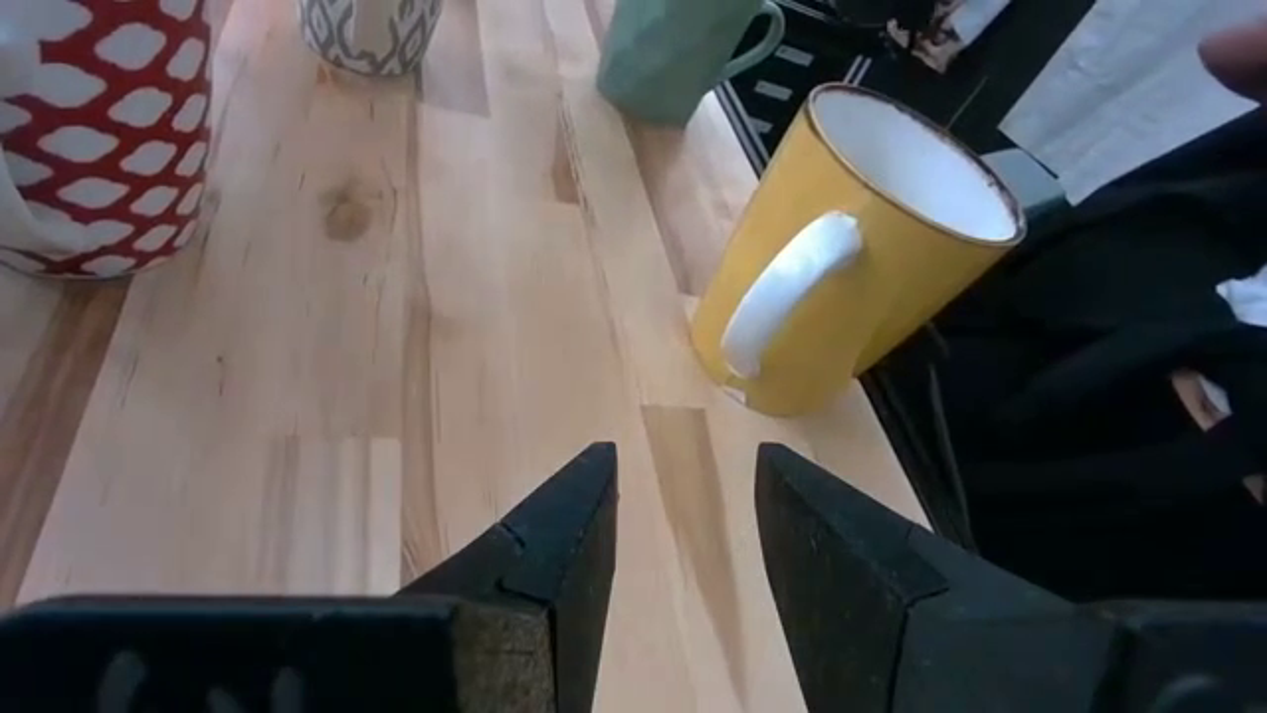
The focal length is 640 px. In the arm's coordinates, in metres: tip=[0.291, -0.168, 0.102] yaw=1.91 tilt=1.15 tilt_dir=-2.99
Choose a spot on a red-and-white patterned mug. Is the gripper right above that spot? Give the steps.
Red-and-white patterned mug: pixel (103, 121)
Where the gripper would land: (528, 678)
Error right in the image ≈ -0.145 m
Error up in the image ≈ 0.098 m
Image right, in the arm's axes = (cos(yaw), sin(yaw)) = (cos(1.91), sin(1.91)) = (-0.333, 0.943)
Image up, in the arm's axes = (-sin(yaw), cos(yaw)) = (-0.943, -0.333)
Move = error right × image right + error up × image up = -0.145 × (-0.333, 0.943) + 0.098 × (-0.943, -0.333) = (-0.044, -0.169) m
New position = tip + move = (0.291, -0.168) + (-0.044, -0.169) = (0.247, -0.337) m
Length of the move = √((-0.044)² + (-0.169)²) = 0.175 m
Lined up (within 0.02 m)? 0.175 ≥ 0.02, so no
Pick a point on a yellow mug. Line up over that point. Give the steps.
Yellow mug: pixel (854, 250)
Where the gripper would land: (528, 678)
Error right in the image ≈ 0.070 m
Error up in the image ≈ 0.111 m
Image right, in the arm's axes = (cos(yaw), sin(yaw)) = (cos(1.91), sin(1.91)) = (-0.333, 0.943)
Image up, in the arm's axes = (-sin(yaw), cos(yaw)) = (-0.943, -0.333)
Move = error right × image right + error up × image up = 0.070 × (-0.333, 0.943) + 0.111 × (-0.943, -0.333) = (-0.128, 0.029) m
New position = tip + move = (0.291, -0.168) + (-0.128, 0.029) = (0.163, -0.139) m
Length of the move = √((-0.128)² + 0.029²) = 0.131 m
Lined up to begin with (within 0.02 m)? 0.131 ≥ 0.02, so no
